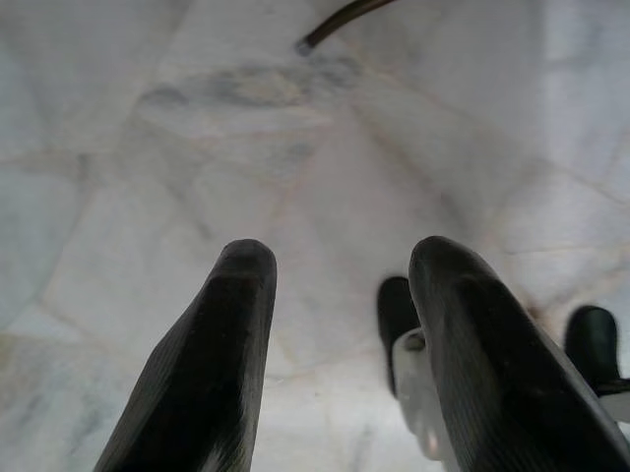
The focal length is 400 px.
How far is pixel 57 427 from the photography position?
712 mm

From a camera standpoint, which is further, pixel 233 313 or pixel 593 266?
pixel 593 266

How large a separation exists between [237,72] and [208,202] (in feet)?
0.76

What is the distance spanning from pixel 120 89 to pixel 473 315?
2.885 ft

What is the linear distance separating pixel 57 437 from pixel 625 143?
107.8cm

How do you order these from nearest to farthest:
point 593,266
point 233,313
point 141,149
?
1. point 233,313
2. point 593,266
3. point 141,149

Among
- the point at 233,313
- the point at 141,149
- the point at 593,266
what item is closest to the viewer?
the point at 233,313

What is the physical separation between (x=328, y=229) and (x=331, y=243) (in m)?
0.02

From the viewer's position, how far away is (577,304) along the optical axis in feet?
2.00

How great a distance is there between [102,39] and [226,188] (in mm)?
468

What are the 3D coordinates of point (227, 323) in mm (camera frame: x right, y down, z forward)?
(-14, 14, 62)

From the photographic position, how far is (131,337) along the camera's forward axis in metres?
0.70

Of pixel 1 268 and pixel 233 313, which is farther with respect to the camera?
pixel 1 268

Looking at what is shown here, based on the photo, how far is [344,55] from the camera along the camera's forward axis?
25.95 inches

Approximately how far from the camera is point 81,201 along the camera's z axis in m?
0.75

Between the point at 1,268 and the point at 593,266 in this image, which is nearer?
the point at 593,266

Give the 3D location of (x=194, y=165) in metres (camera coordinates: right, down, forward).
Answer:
(-0.212, -0.121, 0.689)

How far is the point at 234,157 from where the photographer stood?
2.222ft

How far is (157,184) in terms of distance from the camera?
702 millimetres

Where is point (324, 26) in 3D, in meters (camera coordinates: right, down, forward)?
(0.012, -0.319, 0.601)

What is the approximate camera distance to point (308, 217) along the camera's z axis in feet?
2.17

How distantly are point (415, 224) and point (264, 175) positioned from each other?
0.864ft

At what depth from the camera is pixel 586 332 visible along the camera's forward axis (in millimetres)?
602
